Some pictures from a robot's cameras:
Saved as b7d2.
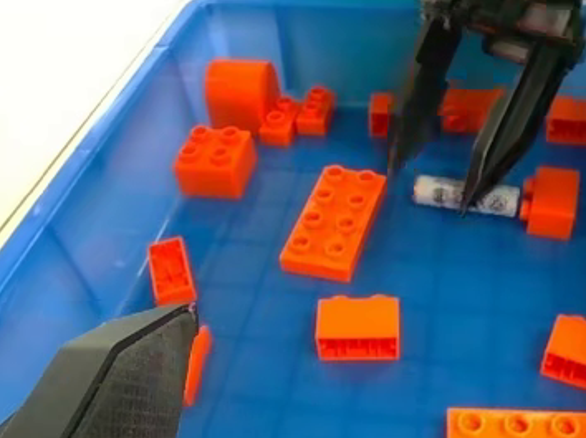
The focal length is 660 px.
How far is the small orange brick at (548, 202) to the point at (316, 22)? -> 152 millimeters
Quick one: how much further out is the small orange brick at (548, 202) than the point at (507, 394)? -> 49 millimeters
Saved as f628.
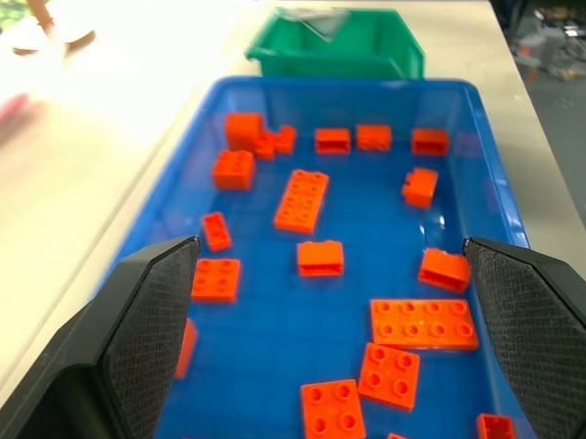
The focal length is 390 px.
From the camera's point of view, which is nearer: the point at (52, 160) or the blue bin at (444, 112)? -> the blue bin at (444, 112)
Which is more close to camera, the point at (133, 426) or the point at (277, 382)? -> the point at (133, 426)
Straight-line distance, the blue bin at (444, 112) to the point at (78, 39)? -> 569 millimeters
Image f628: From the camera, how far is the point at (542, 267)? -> 73 millimeters
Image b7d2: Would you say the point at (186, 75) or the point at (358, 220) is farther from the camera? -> the point at (186, 75)
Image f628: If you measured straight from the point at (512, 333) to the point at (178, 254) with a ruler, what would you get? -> 72 millimeters
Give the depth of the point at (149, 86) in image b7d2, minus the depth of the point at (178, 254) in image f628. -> 217 millimeters
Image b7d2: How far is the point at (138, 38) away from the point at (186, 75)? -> 143 millimeters
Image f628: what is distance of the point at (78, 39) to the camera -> 602 millimeters
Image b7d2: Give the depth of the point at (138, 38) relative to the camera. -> 456 millimeters
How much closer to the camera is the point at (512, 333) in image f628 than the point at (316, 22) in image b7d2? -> 265 millimeters
